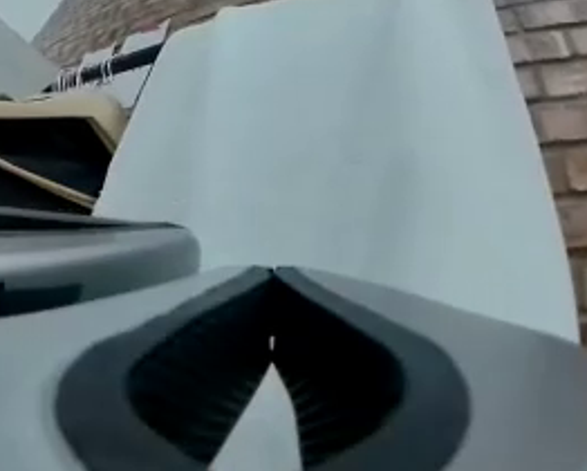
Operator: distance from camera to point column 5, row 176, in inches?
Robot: 13.0 inches
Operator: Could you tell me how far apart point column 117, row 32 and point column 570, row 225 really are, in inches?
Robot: 49.3 inches
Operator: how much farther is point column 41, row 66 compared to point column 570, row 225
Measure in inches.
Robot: 22.4 inches
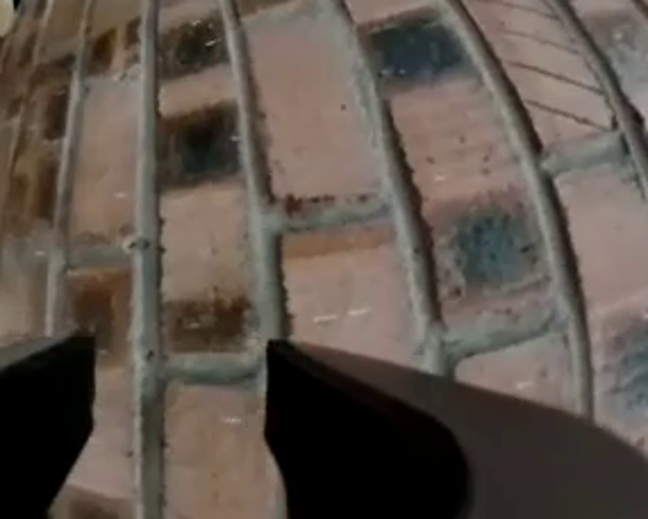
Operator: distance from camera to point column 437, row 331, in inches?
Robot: 5.7 inches
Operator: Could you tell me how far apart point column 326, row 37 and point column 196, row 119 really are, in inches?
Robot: 3.3 inches
